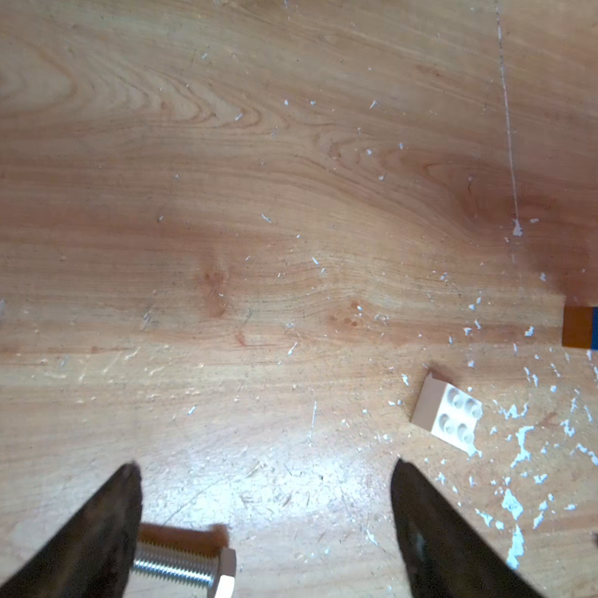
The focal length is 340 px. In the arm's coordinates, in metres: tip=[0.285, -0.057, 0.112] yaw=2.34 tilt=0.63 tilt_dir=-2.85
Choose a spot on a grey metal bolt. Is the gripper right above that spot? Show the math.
Grey metal bolt: at (158, 561)
Going straight down, the gripper lands at: (207, 399)
Error right in the image ≈ -0.025 m
Error up in the image ≈ -0.072 m
Image right, in the arm's axes = (cos(yaw), sin(yaw)) = (cos(2.34), sin(2.34)) = (-0.696, 0.718)
Image up, in the arm's axes = (-sin(yaw), cos(yaw)) = (-0.718, -0.696)
Move = error right * image right + error up * image up = -0.025 * (-0.696, 0.718) + (-0.072) * (-0.718, -0.696) = (0.069, 0.032) m
Goal = tip + move = (0.285, -0.057) + (0.069, 0.032) = (0.354, -0.025) m
Length of the move = sqrt(0.069^2 + 0.032^2) = 0.076 m
Lined up (within 0.02 m)? 0.076 >= 0.02, so no
